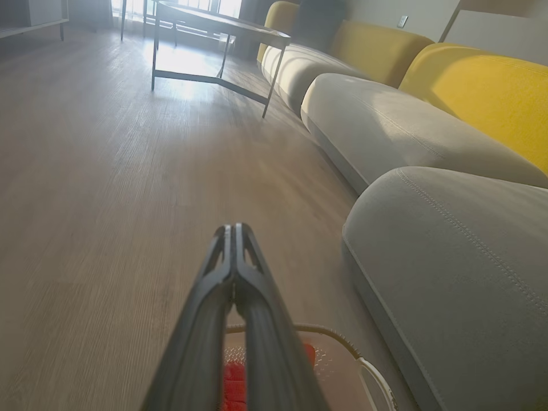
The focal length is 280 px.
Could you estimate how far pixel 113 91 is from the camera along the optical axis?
140.7 cm

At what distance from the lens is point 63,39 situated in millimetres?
1913

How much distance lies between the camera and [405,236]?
0.609m

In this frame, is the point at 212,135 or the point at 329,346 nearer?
the point at 329,346

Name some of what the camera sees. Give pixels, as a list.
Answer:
- metal-legged table [220, 34]

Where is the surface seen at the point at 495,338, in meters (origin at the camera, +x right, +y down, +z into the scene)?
(0.323, 0.194, 0.439)

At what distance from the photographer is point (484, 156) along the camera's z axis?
2.960ft

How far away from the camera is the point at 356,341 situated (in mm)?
672

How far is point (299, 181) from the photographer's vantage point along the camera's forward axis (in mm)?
1201

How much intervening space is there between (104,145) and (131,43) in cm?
199.0

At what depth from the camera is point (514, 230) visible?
1.692 feet

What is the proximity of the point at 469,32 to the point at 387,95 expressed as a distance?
1.164 m

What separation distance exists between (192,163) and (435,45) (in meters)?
1.572

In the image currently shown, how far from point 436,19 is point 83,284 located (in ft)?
8.487

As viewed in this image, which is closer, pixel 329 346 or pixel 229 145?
pixel 329 346

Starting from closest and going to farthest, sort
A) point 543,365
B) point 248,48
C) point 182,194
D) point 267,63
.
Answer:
point 543,365 → point 182,194 → point 267,63 → point 248,48

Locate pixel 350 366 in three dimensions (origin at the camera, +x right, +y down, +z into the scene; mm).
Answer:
(122, 260, 472)

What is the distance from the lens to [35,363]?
1.385 ft
